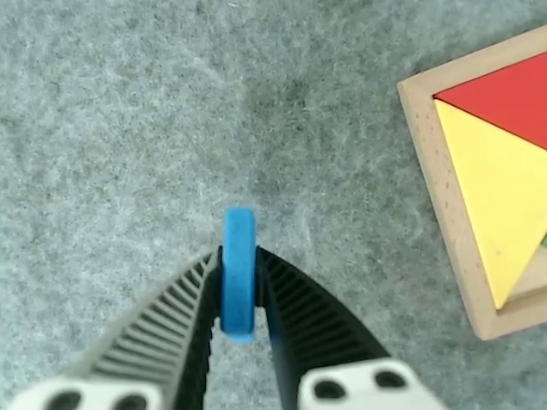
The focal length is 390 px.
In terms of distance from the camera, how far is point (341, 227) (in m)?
0.163

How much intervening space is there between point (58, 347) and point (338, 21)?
181 mm

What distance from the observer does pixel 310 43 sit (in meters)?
0.151

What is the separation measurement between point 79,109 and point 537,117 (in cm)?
17.7

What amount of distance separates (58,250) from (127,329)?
93 mm

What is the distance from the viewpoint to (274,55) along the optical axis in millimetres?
152

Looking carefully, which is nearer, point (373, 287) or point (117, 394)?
point (117, 394)

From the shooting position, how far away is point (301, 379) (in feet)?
0.259

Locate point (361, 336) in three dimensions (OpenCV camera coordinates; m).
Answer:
(0.020, 0.030, 0.091)

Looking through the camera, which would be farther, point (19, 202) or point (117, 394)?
point (19, 202)

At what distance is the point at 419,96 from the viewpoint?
5.95 inches

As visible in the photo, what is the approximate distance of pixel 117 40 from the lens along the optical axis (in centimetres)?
15.0

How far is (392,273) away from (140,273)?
10.6 cm

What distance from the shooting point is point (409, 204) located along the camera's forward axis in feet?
0.529

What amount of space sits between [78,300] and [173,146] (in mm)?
79

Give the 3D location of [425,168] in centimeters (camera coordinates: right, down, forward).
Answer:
(6.0, -1.4, 15.6)

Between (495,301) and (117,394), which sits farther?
(495,301)

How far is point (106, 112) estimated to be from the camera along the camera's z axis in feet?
0.507

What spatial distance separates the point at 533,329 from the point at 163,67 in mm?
191

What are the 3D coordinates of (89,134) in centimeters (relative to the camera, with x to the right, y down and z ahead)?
(-7.4, -2.8, 15.6)

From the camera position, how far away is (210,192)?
6.29 inches
